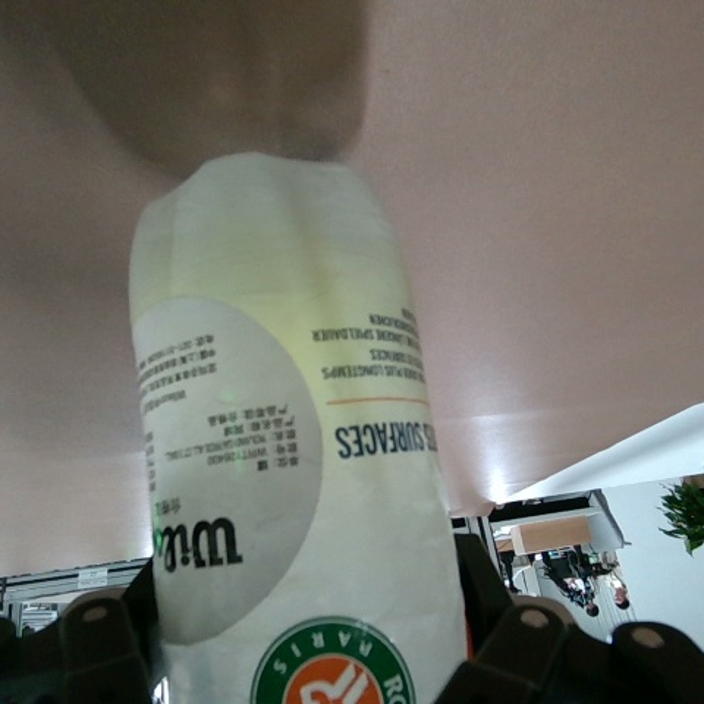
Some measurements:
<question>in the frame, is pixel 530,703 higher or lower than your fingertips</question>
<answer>lower</answer>
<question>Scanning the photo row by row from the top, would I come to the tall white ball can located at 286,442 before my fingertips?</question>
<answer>yes</answer>
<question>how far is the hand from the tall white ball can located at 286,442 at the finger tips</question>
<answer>6.6 cm</answer>
